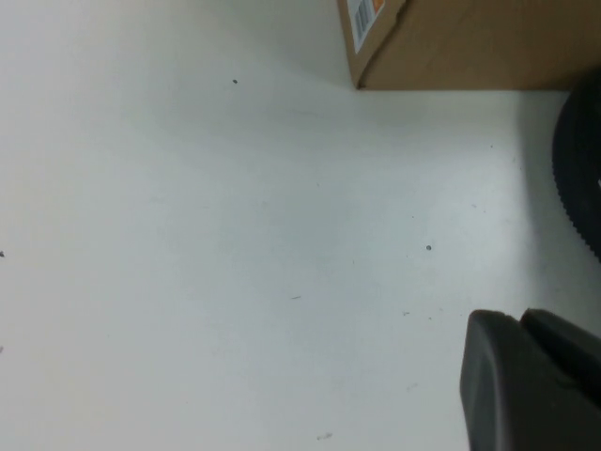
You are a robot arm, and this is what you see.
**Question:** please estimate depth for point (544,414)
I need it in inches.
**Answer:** Its depth is about 2.9 inches.

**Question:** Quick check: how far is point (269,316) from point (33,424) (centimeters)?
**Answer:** It comes to 12.5 centimeters.

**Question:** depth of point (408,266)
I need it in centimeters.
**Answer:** Depth: 34.3 centimeters.

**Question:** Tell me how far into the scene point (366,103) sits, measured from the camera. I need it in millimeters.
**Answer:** 370 millimeters.

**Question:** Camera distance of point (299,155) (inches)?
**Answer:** That's 13.7 inches.

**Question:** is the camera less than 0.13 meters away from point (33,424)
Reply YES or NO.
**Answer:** NO

